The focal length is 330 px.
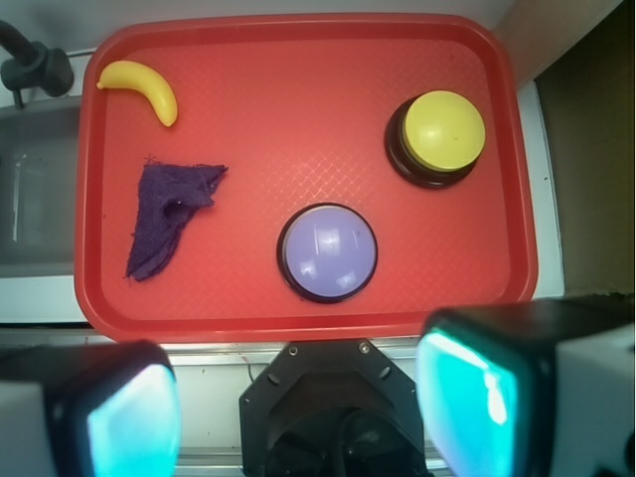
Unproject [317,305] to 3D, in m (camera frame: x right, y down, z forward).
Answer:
(0.014, 0.055, 0.290)

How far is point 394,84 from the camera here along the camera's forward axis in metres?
0.31

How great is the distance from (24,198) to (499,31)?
49.8cm

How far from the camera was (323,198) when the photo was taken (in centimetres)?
29.9

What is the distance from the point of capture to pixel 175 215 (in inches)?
11.45

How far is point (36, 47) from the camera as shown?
272 millimetres

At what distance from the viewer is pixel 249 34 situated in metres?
0.31

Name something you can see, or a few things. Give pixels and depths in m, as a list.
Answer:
- pale counter strip (210,349): 0.288 m
- crumpled dark-purple cloth (163,214): 0.287 m
- red tray (298,60): 0.310 m
- blue-purple button (328,251): 0.263 m
- yellow button (442,131): 0.269 m
- yellow plastic banana (144,87): 0.289 m

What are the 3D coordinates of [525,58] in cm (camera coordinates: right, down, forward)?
(20.5, -17.0, 27.9)

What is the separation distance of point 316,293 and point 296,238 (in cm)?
4.7

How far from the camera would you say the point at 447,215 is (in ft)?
0.99

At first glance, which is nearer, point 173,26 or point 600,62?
point 600,62

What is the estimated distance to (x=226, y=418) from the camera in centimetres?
28.4

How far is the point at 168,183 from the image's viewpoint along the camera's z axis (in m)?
0.29

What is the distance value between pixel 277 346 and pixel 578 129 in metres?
0.33

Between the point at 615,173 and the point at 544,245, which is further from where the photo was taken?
the point at 544,245

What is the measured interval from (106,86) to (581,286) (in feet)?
1.56
